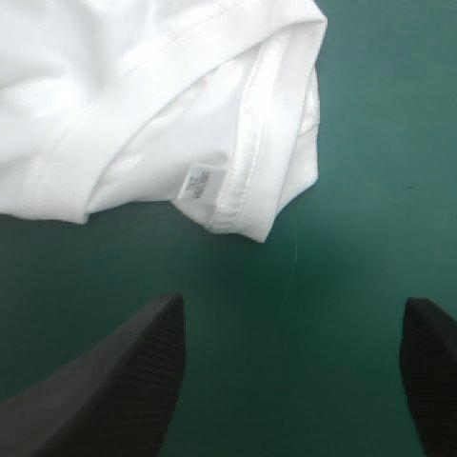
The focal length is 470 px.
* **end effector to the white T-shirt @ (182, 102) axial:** 0.10 m
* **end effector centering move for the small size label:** 0.03 m left; 0.02 m up
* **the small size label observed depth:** 0.18 m
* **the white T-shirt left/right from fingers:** 0.05 m left
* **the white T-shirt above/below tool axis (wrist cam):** 0.04 m up
